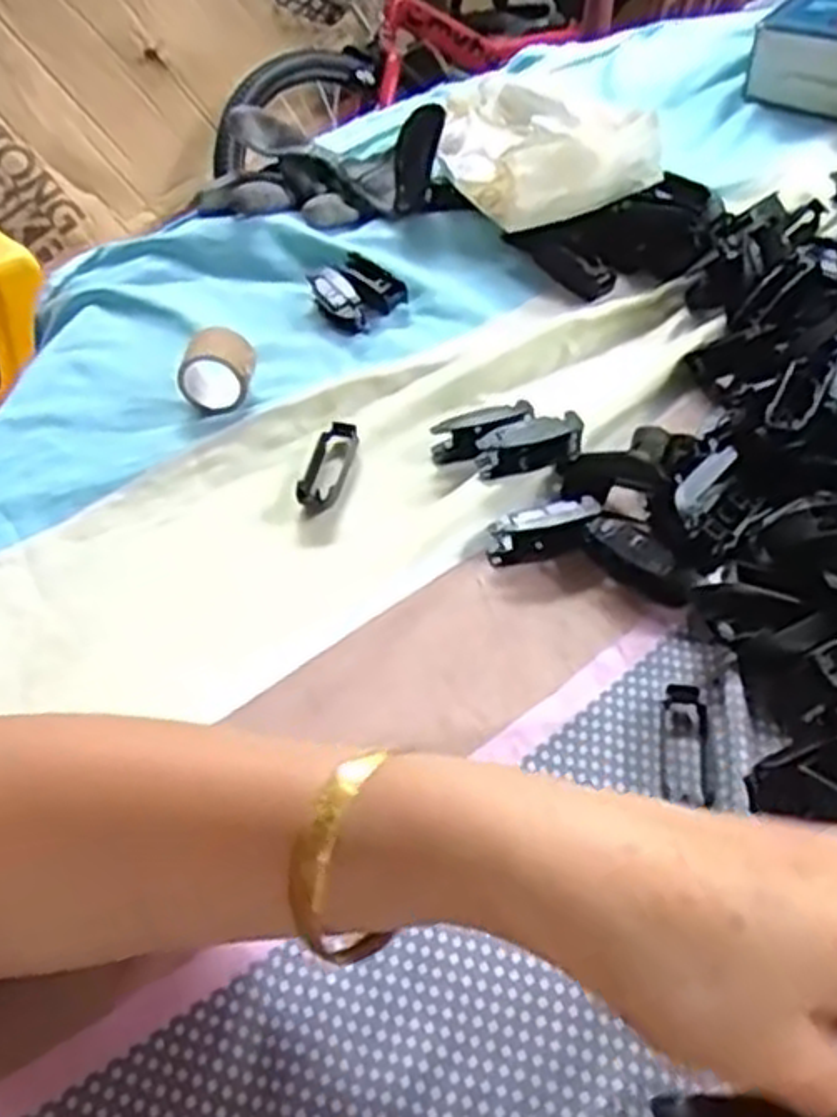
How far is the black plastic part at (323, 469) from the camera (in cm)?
48.7
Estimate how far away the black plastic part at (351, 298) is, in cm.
57.3
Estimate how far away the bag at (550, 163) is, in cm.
61.9
